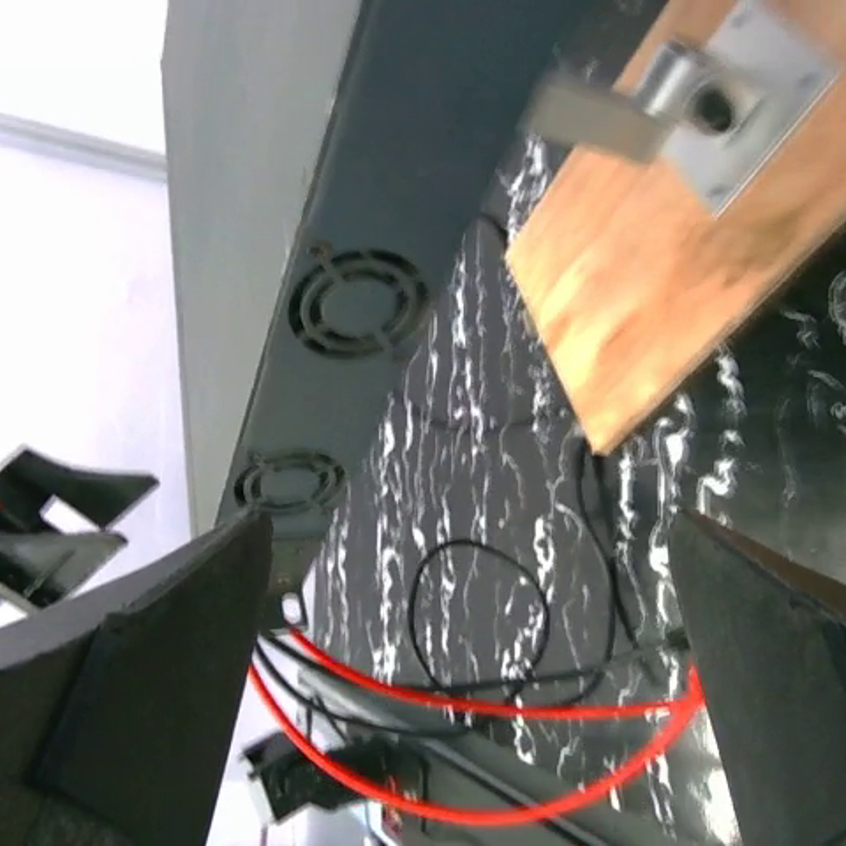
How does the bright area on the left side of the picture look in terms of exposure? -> Overexposed, nearly white
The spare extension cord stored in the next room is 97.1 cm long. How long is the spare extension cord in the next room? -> The spare extension cord is 97.1 cm long.
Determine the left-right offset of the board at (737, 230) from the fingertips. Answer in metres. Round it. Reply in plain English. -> With respect to the gripper tips, the lateral displacement of the board at (737, 230) is 0.16 m right.
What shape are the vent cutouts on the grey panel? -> Round, with concentric rings
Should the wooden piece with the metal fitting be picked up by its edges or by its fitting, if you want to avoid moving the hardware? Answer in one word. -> Edges
